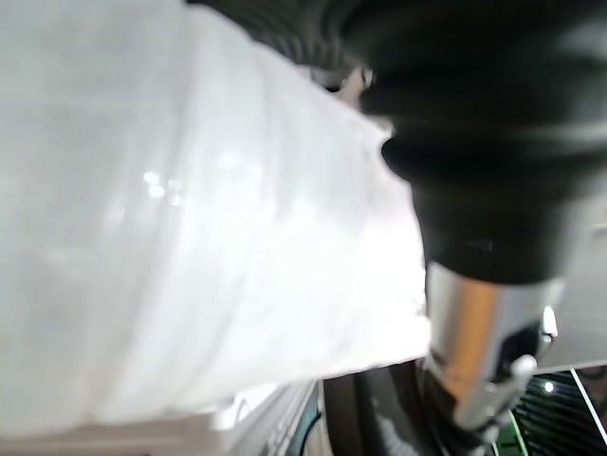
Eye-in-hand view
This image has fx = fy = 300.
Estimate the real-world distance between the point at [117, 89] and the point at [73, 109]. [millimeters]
12 millimeters.
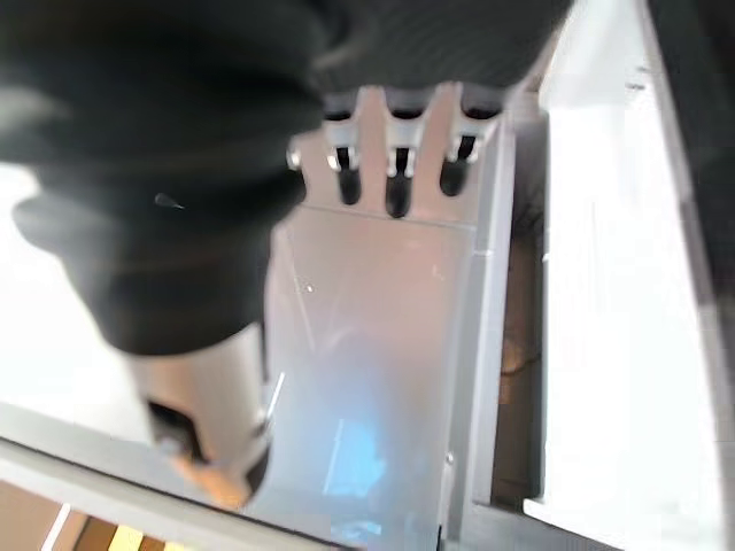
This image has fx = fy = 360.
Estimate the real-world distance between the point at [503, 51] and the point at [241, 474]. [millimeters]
109 millimeters.
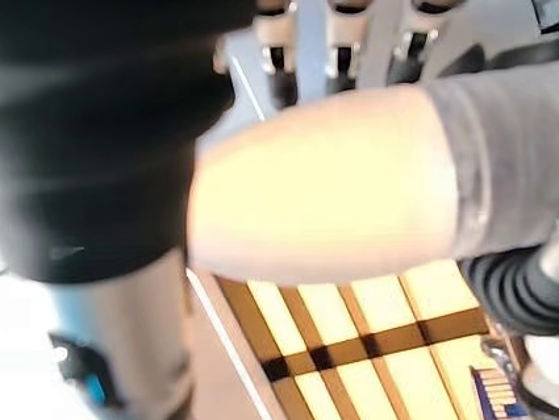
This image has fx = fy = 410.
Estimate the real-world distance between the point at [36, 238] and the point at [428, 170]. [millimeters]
121 millimeters.
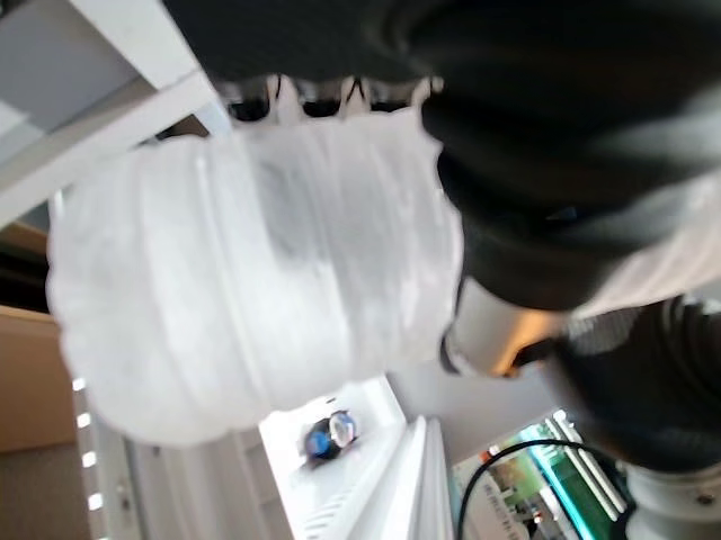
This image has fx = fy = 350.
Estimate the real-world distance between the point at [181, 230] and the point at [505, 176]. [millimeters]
91 millimeters.
